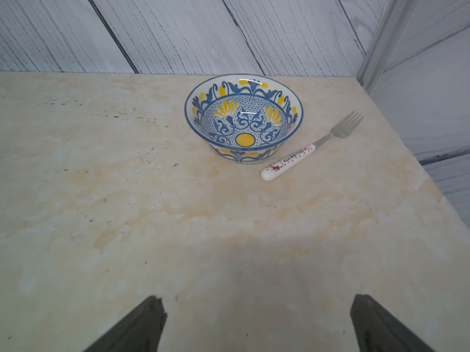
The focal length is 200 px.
Aligning the TCP with the grey strip at (x=99, y=10) requires a shift to the left.
To be level with the grey strip at (x=99, y=10), the gripper must still advance 30 cm.
Measured in the wrist cam image, the grey strip at (x=99, y=10)'s vertical distance from the end effector's aim line is 17 cm up.
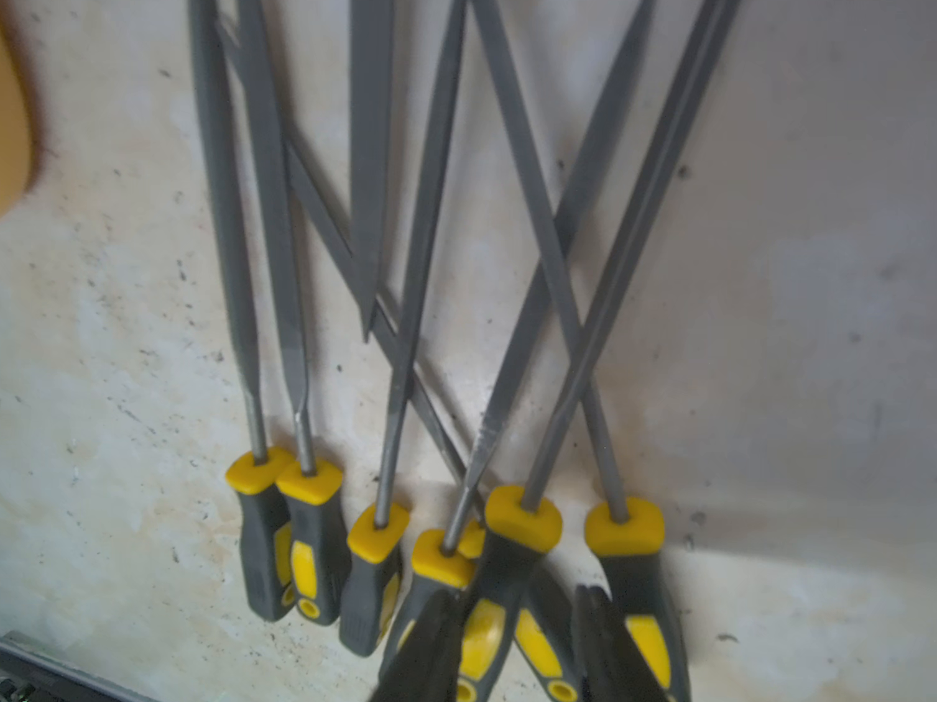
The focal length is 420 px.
Aligning the TCP with the black-and-yellow handle at (x=311, y=493) requires a shift to the left.
To be level with the black-and-yellow handle at (x=311, y=493), the gripper must still advance 3 cm.
